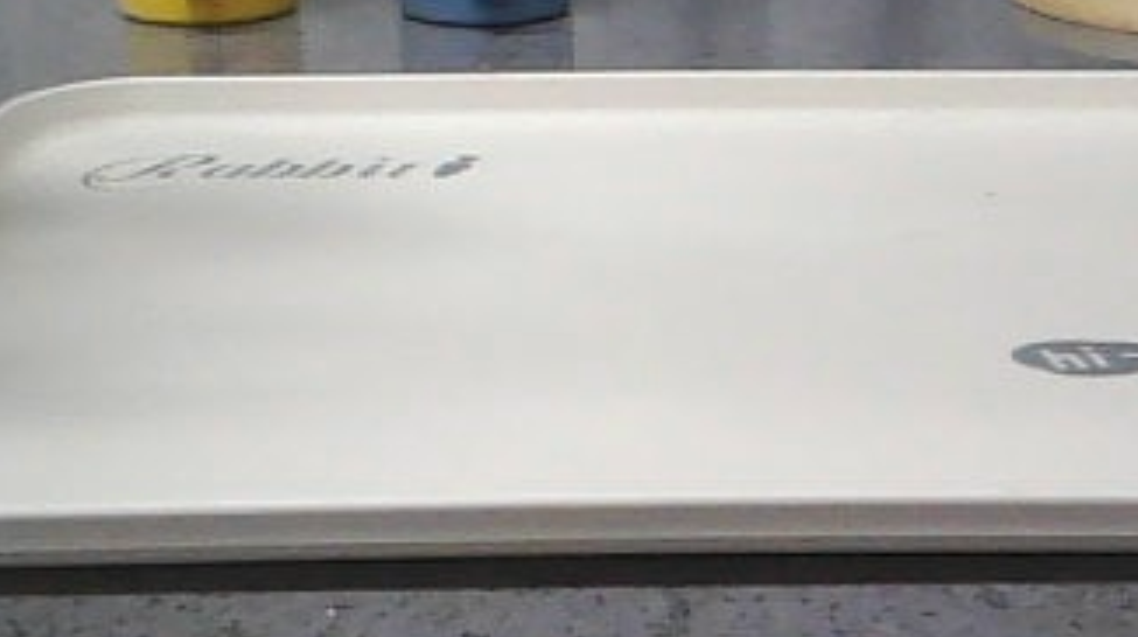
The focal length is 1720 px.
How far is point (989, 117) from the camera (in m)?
0.499
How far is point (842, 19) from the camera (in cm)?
77.8
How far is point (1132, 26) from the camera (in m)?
0.622
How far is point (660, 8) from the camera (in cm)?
78.2
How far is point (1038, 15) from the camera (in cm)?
65.4
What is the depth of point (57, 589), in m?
0.267
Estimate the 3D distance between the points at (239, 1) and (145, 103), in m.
0.148
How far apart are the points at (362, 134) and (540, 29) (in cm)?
16.6
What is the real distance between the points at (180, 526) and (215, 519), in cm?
0.6
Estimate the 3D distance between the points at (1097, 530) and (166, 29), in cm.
47.4
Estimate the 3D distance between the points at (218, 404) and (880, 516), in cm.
11.3
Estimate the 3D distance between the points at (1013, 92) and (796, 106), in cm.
6.3
